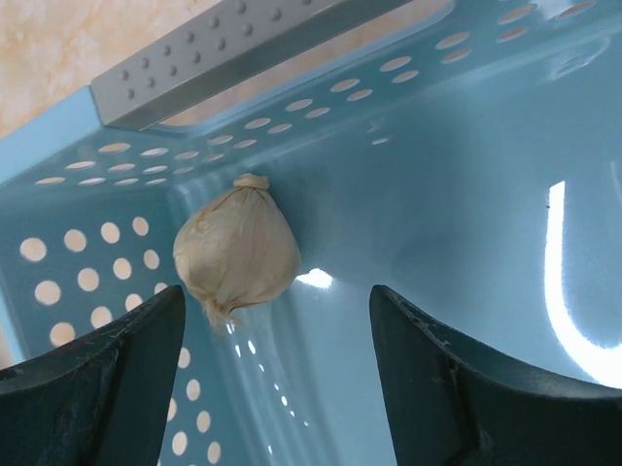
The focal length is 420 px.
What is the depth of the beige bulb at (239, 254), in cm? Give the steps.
Physical size: about 4.2 cm
Edge pixels: (208, 203), (269, 302)
Size in the image = sqrt((269 - 208)^2 + (302 - 203)^2) = 116 px
Depth = focal length * physical size / size in the image = 420 * 4.2 / 116 = 15.2 cm
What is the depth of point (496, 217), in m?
0.143
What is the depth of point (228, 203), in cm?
15.5
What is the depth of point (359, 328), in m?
0.170
